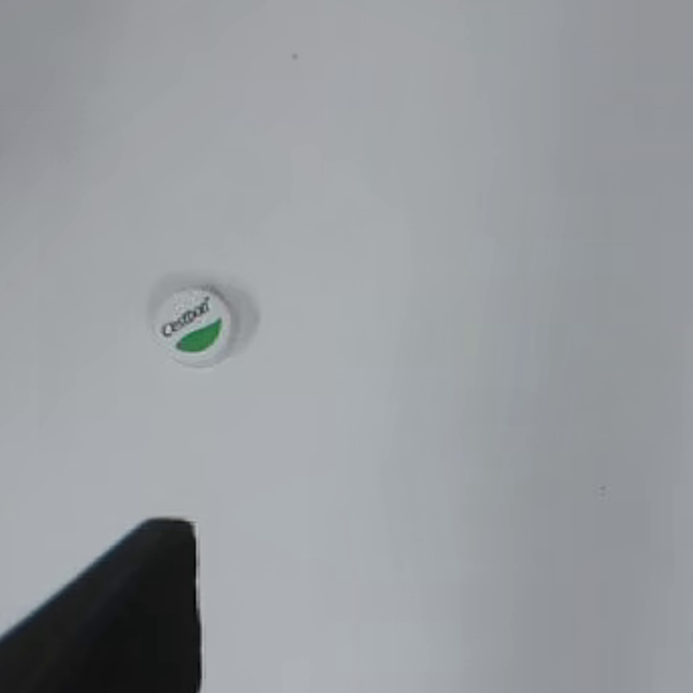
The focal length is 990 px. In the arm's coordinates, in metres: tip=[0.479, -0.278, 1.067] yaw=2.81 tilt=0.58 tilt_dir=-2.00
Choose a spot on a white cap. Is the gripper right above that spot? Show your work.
White cap: pixel (192, 320)
Going straight down, the gripper lands at: (405, 551)
Gap right in the image ≈ -0.083 m
Gap up in the image ≈ 0.091 m
Image right, in the arm's axes = (cos(yaw), sin(yaw)) = (cos(2.81), sin(2.81)) = (-0.946, 0.326)
Image up, in the arm's axes = (-sin(yaw), cos(yaw)) = (-0.326, -0.946)
Move = gap right × image right + gap up × image up = -0.083 × (-0.946, 0.326) + 0.091 × (-0.326, -0.946) = (0.049, -0.113) m
Target = tip + move = (0.479, -0.278) + (0.049, -0.113) = (0.528, -0.391) m
Distance to move = √(0.049² + (-0.113)²) = 0.123 m
Lined up (within 0.02 m)? 0.123 ≥ 0.02, so no
